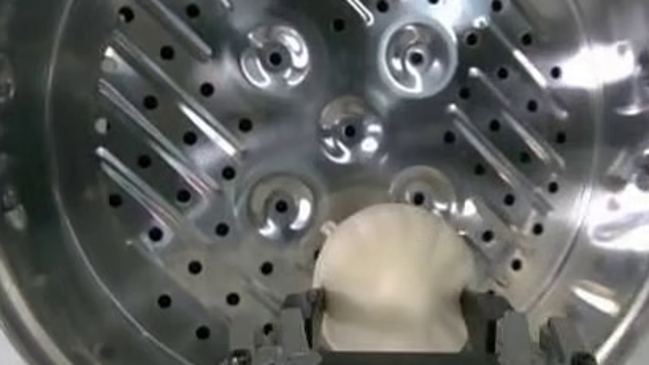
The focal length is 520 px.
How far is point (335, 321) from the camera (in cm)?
23.1
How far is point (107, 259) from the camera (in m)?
0.238
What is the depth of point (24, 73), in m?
0.209
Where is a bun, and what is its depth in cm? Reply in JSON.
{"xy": [391, 278], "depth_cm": 23.0}
